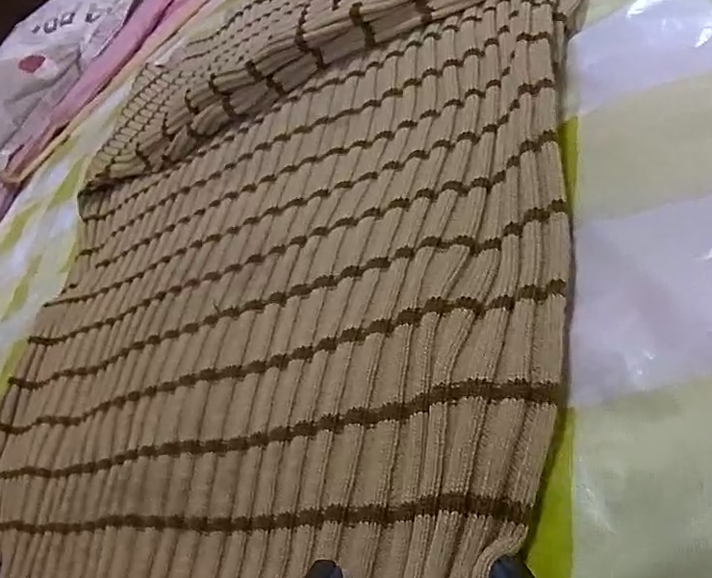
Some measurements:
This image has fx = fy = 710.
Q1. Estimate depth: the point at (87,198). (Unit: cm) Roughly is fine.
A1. 48 cm

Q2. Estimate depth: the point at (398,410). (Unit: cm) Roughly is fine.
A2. 19 cm

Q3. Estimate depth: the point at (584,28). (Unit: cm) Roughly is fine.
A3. 26 cm

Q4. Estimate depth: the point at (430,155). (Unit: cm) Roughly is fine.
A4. 26 cm

